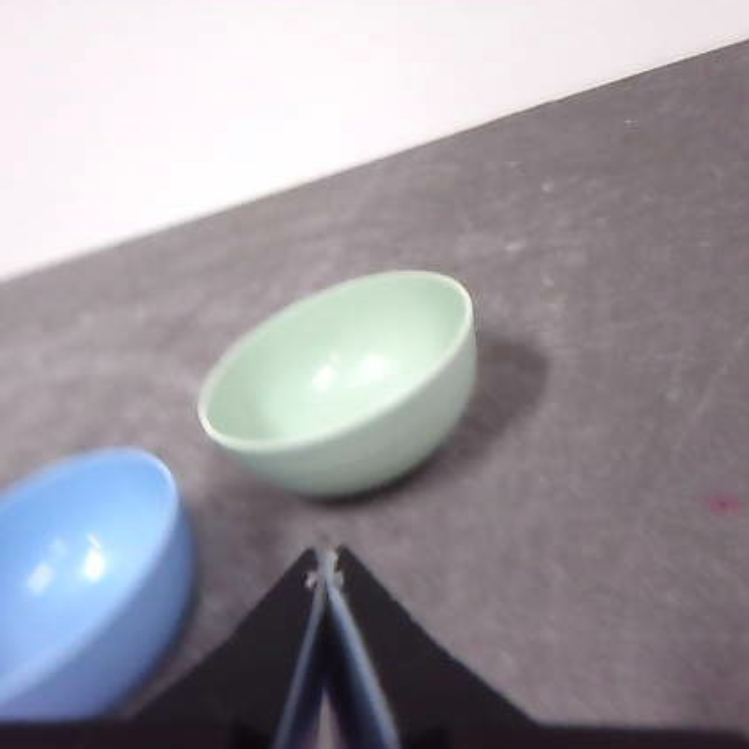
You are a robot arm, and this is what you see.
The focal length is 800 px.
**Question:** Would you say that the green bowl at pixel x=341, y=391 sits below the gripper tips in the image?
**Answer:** no

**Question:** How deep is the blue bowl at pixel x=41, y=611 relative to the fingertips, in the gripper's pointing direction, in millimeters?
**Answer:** about 205 millimeters

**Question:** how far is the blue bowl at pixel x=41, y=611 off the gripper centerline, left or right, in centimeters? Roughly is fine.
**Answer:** left 13 centimeters

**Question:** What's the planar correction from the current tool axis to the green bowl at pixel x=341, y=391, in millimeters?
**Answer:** right 9 millimeters, down 72 millimeters

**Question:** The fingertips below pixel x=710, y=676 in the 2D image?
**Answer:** no

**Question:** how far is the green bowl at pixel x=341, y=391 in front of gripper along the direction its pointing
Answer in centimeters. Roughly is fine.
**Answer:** about 29 centimeters

